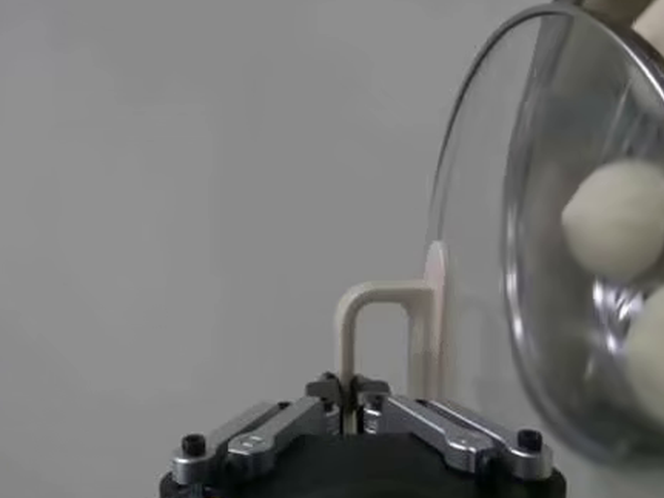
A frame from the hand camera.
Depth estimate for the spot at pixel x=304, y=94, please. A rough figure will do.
58 centimeters
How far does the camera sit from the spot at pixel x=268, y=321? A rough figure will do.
56 centimeters
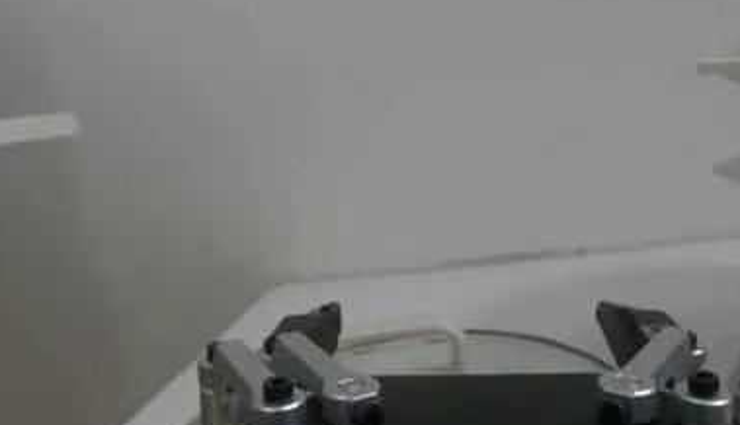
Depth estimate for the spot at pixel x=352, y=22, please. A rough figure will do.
67 centimeters
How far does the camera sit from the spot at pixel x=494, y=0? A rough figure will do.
64 centimeters
